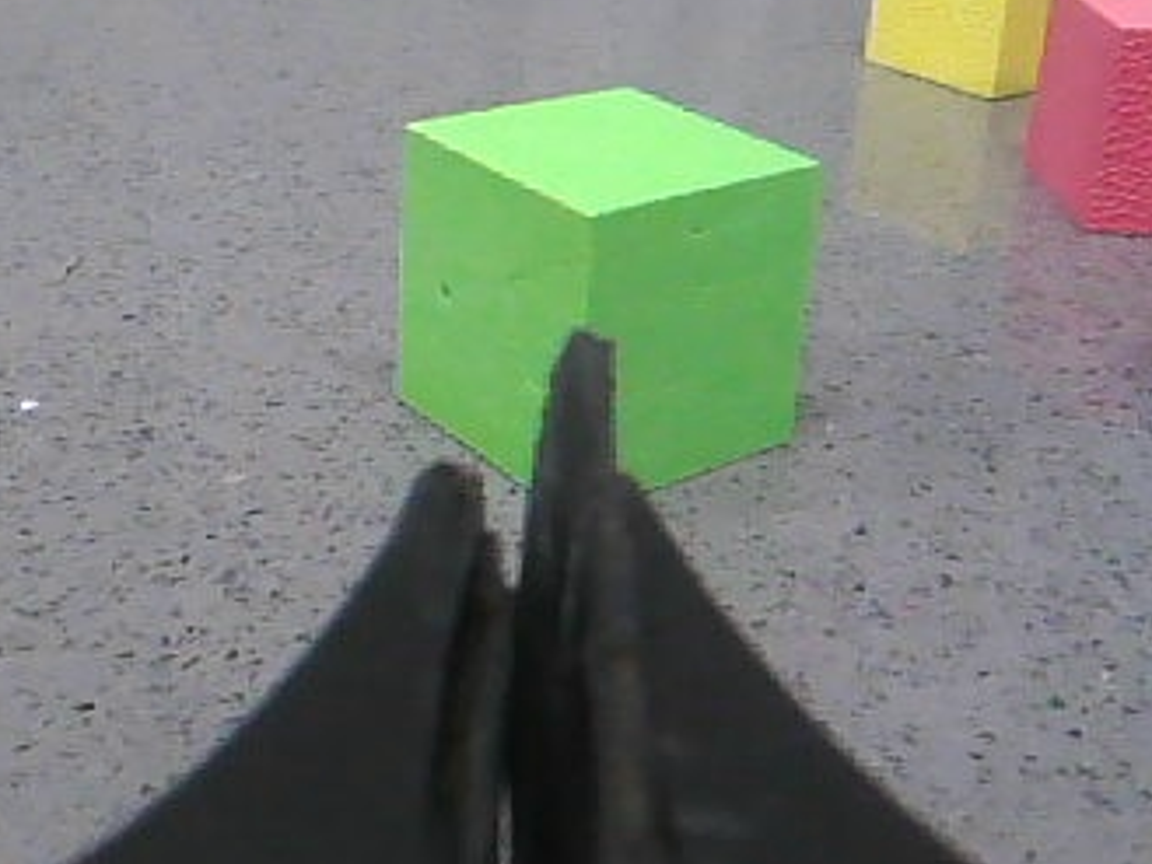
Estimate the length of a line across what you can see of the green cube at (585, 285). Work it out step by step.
True span ≈ 8.3 cm
Edge pixels: (398, 275), (811, 297)
Span in pixels = √((811 − 398)² + (297 − 275)²) = 414 px
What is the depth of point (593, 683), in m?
0.090
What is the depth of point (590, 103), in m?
0.367
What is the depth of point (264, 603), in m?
0.290
